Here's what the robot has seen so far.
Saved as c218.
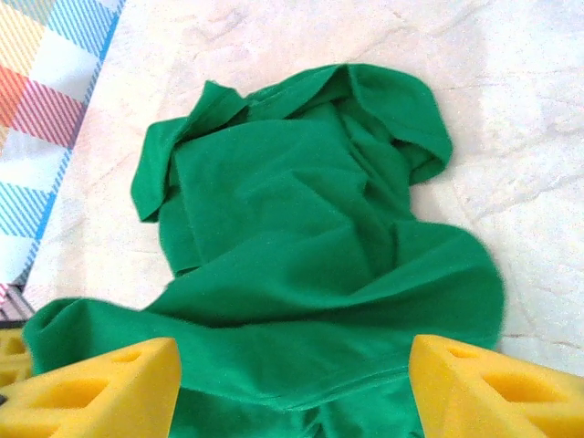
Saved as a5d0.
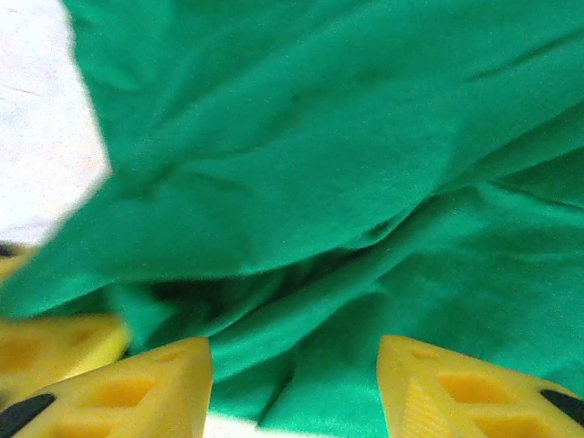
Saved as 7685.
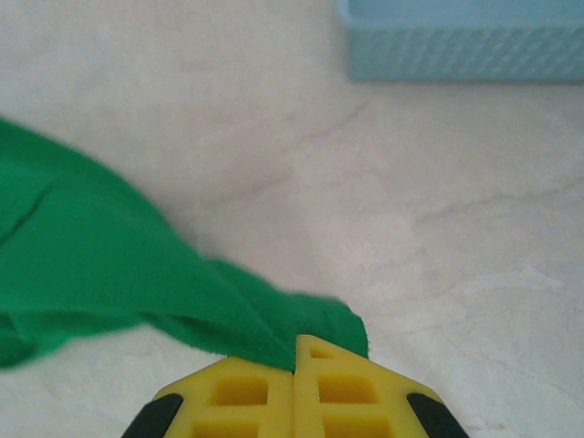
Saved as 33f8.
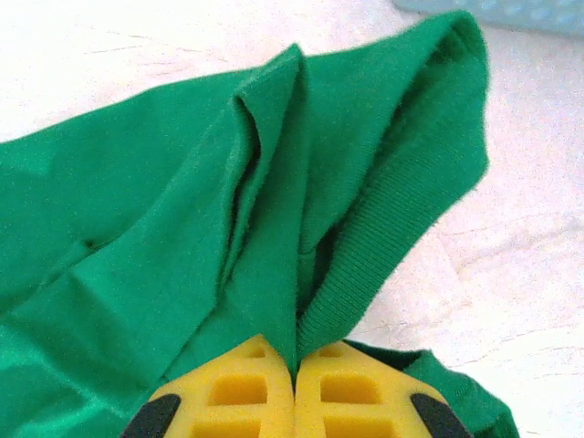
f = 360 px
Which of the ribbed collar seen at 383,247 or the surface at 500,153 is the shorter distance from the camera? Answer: the ribbed collar seen at 383,247
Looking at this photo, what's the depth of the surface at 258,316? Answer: 8.5 cm
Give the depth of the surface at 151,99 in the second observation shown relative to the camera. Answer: 19.6 cm
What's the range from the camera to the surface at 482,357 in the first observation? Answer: 7.5 cm
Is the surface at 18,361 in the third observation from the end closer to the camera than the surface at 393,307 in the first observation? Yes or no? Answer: yes
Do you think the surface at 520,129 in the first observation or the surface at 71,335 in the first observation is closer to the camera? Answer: the surface at 71,335 in the first observation
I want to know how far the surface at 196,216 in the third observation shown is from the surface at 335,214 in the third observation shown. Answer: 12.8 cm
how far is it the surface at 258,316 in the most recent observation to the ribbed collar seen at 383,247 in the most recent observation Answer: 3.3 cm
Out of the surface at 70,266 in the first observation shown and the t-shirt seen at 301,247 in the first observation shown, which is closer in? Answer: the t-shirt seen at 301,247 in the first observation shown
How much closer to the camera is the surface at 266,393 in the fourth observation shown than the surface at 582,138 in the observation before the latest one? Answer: 25.6 cm
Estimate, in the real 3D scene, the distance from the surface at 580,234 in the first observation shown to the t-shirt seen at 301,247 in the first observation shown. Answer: 15.5 cm
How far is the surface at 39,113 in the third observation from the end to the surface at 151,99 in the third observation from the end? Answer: 9.2 cm
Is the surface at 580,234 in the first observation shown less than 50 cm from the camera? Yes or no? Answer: yes
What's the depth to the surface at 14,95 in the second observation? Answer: 23.4 cm
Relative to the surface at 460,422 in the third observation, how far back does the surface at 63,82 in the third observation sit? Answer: 10.5 cm
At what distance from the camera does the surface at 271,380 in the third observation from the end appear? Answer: 14.9 cm
